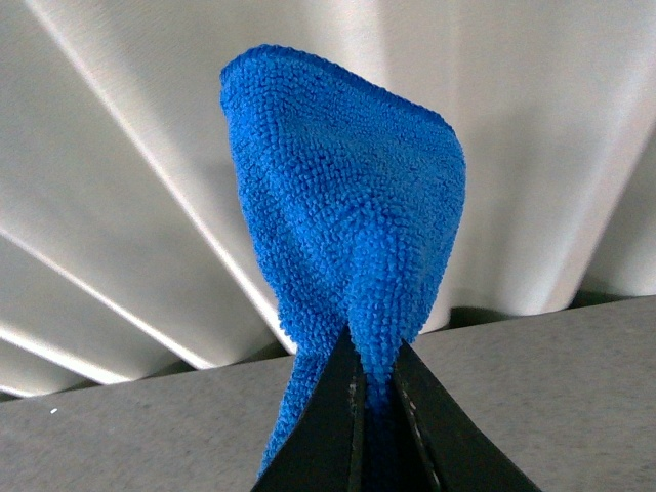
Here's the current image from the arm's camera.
<question>How much larger is the depth of the surface at (175, 344) than that of the surface at (145, 34)? No need to be exact. Answer in a sentence.</question>
<answer>Depth difference is 27cm.</answer>
<question>Give the depth of the surface at (157, 261) relative to the camera. No need to be exact. Answer in a sentence.</question>
<answer>I'd estimate 41cm.</answer>
<question>So how far away from us is the surface at (585, 468) in this picture? No need to be exact. Answer in a sentence.</question>
<answer>The surface at (585, 468) sits about 41cm away.</answer>
<question>How far is the surface at (534, 260) from the surface at (585, 468)? No need to be exact. Answer in a sentence.</question>
<answer>I'd say 22cm.</answer>
<question>From the camera, how far is the surface at (87, 178)? No need to be exact. Answer in a sentence.</question>
<answer>I'd estimate 32cm.</answer>
<question>Work out whether the surface at (534, 260) or the surface at (469, 439) is the more distant one. Answer in a sentence.</question>
<answer>It would be the surface at (534, 260).</answer>
<question>how far away is the surface at (469, 439) from the surface at (145, 34)
No need to be exact. Tell me briefly.</question>
<answer>roughly 25cm</answer>
<question>Can you measure the surface at (157, 261) to the surface at (175, 344)? No need to be exact. Tell me briefly.</question>
<answer>roughly 13cm</answer>
